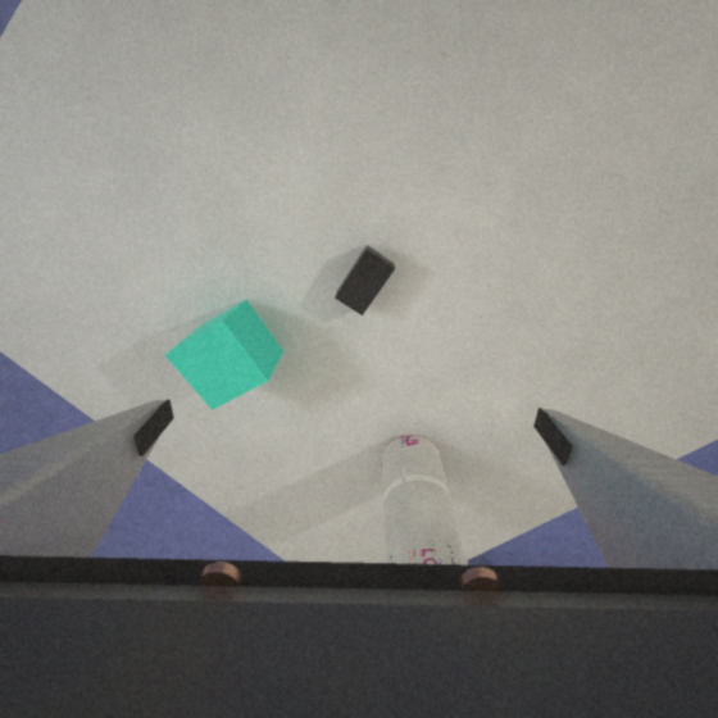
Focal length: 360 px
Please estimate how far the point at (468, 207) lies from the block at (364, 280). Tell me briefly.
=> Close to 8.5 cm.
I'd like to know which is nearer the camera: the block at (364, 280) or the point at (7, 3). Tell me briefly.
=> That's the block at (364, 280).
Distance from camera to the point at (19, 113) minus distance to the point at (82, 450): what is it? Tell me briefly.
=> 15.4 cm behind.
Is the point at (216, 498) nearer to the camera than the point at (468, 207), or the other way round? Tell me briefly.
=> The point at (468, 207), it seems.
